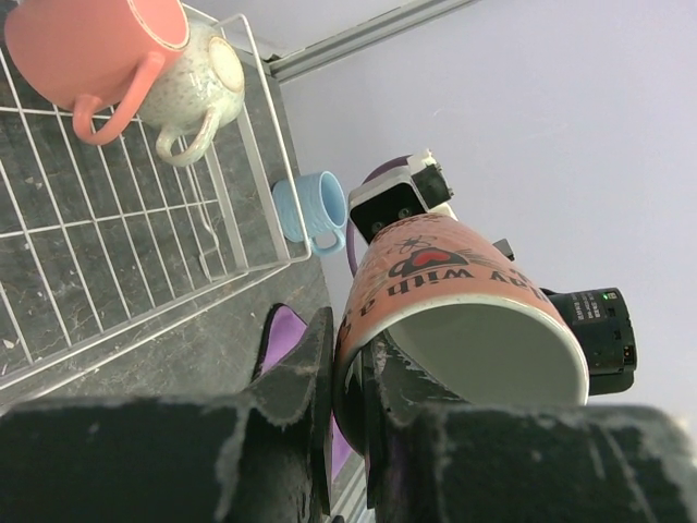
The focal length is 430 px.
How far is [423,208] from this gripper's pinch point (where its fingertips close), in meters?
0.122

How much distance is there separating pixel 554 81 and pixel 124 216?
2.088 ft

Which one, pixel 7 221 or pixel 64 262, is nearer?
pixel 7 221

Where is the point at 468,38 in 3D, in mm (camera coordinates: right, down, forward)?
(186, -364, 691)

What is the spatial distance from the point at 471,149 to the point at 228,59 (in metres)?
0.457

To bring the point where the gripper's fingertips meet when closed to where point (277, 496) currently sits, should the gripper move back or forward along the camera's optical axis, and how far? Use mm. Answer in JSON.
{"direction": "back", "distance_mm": 97}

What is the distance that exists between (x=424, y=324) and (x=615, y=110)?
64.7cm

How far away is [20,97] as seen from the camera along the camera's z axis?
0.341 meters

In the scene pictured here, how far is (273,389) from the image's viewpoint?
0.081m

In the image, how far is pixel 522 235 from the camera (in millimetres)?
711

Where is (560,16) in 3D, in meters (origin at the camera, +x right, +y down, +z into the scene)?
(0.314, -0.373, 0.643)

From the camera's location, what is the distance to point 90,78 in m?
0.301

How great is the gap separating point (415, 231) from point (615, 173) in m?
0.645

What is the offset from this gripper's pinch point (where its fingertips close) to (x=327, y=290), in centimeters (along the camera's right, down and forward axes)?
(-4.8, 3.5, 62.7)

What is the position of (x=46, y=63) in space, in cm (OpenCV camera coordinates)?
(-21.7, -13.8, 29.5)

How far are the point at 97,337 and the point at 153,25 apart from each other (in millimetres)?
250

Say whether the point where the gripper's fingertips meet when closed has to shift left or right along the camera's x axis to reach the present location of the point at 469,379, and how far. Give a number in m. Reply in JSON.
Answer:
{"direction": "right", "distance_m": 0.043}

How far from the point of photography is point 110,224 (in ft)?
1.291

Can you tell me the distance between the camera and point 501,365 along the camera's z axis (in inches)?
5.53

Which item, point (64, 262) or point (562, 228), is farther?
point (562, 228)

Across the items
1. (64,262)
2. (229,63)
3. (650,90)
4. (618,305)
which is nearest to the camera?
(618,305)

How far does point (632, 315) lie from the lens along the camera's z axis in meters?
0.670

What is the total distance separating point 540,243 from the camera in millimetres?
703

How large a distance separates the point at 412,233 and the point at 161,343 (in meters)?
0.360

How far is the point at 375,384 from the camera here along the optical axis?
0.085 m

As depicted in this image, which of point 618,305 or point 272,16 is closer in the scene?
point 618,305

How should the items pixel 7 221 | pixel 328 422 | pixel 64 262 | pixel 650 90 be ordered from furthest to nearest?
pixel 650 90 > pixel 64 262 > pixel 7 221 > pixel 328 422
